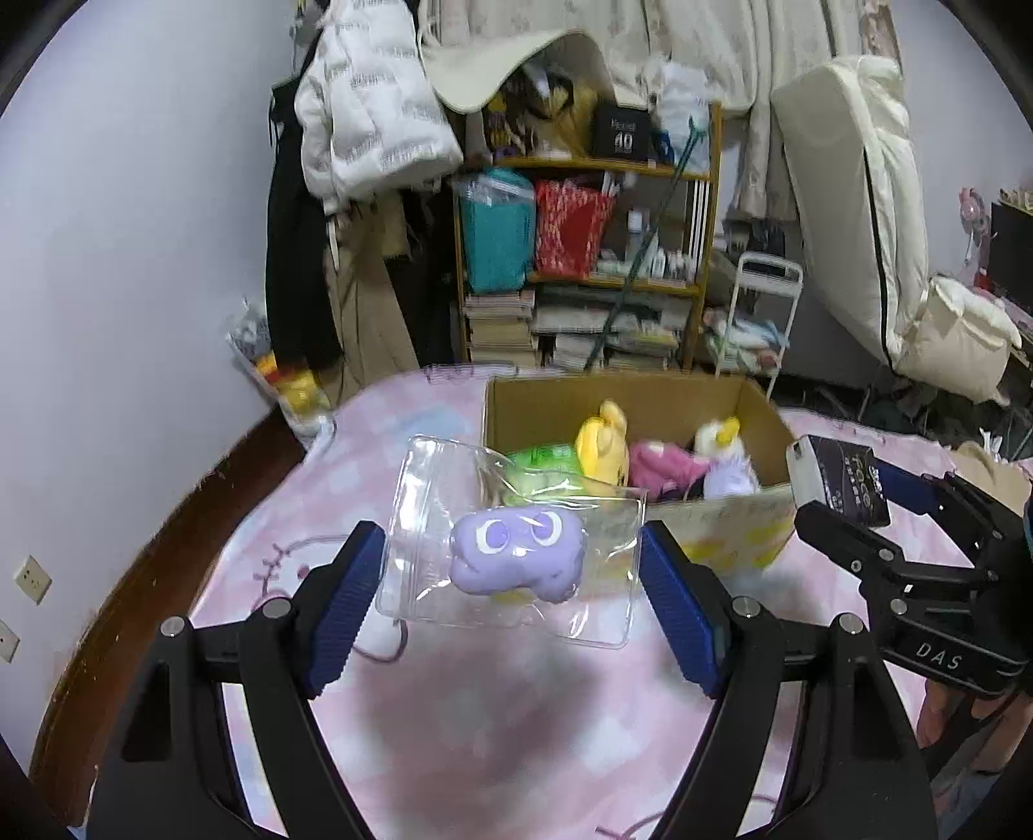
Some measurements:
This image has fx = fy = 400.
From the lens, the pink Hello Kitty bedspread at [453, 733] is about 19.3 cm away.
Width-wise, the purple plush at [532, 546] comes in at 2.4 cm.
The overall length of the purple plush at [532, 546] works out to 3.7 cm.
